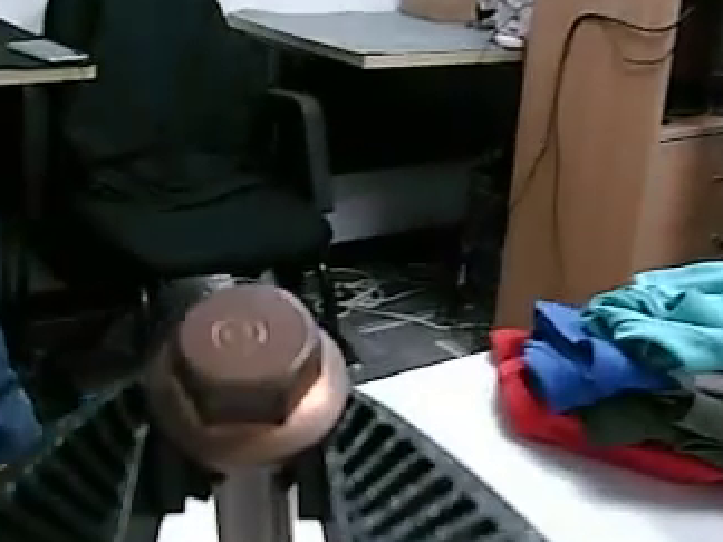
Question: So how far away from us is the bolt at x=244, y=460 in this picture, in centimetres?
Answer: About 11.6 cm.

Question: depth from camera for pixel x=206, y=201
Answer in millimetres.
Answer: About 2021 mm.

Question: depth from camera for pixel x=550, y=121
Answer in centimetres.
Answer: About 207.3 cm.

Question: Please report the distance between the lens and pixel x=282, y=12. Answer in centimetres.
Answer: About 257.1 cm.

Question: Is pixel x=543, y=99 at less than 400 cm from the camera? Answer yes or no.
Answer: Yes.

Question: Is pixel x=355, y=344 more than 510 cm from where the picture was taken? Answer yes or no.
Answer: No.

